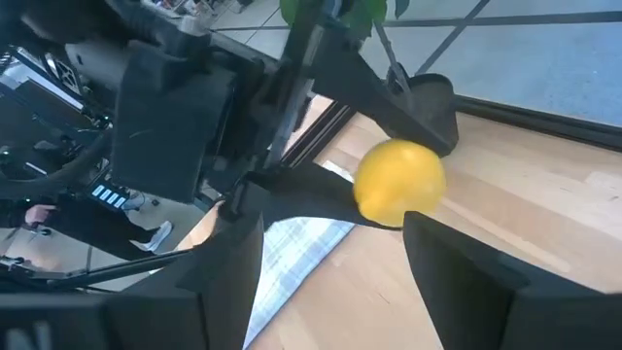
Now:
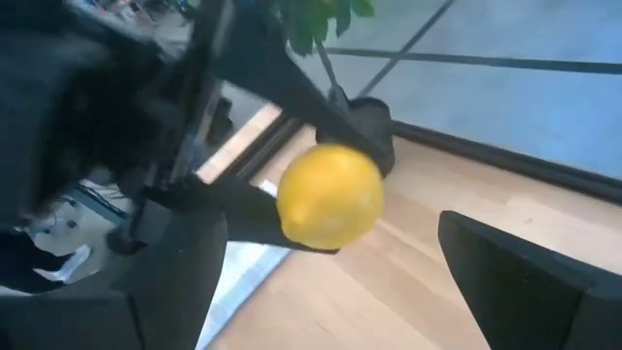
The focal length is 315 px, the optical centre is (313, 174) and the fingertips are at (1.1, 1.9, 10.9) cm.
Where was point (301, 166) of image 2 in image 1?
[374, 159]
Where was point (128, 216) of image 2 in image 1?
[236, 194]
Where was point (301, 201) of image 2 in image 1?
[376, 188]
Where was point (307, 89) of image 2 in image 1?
[377, 90]
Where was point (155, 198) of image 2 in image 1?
[254, 181]
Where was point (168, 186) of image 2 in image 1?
[264, 170]
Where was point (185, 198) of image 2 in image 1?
[276, 181]
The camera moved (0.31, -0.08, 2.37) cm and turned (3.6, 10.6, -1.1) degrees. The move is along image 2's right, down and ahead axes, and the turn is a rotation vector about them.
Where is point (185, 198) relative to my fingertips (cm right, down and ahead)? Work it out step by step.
Match in image 1: (276, 181)
Lens distortion: small, but the point shifts too little to triangulate reliably
Depth by eye ~ 14.7 cm
Right of the camera = (x - centre x) * depth / focal length = (185 - 313) * 14.7 / 315 = -6.0 cm
Down from the camera = (y - centre y) * depth / focal length = (198 - 174) * 14.7 / 315 = 1.1 cm
From the fingertips = (right, down, depth) - fingertips = (-6.0, 1.1, 14.7) - (1.1, 1.9, 10.9) = (-7.1, -0.8, 3.8) cm
Between the fingers? no
